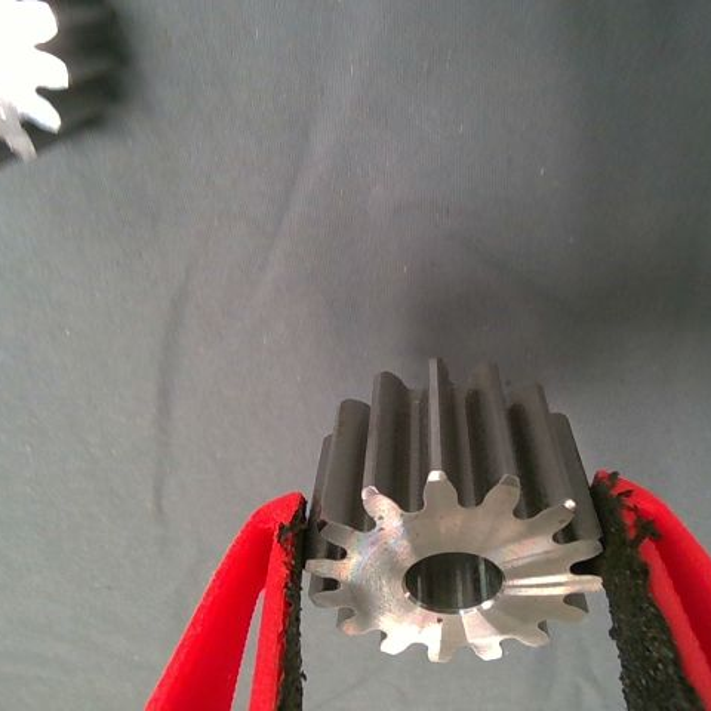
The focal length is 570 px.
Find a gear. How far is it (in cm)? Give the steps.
Pixel: (440, 566)
Opposite edges: (454, 388), (454, 653)
Size in the image = 653 - 388 = 265 px
Physical size ~ 4.6 cm
Depth = focal length * physical size / size in the image = 570 * 4.6 / 265 = 9.9 cm
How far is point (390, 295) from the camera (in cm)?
14.6
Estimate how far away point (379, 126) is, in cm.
12.7
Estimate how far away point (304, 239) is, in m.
0.138
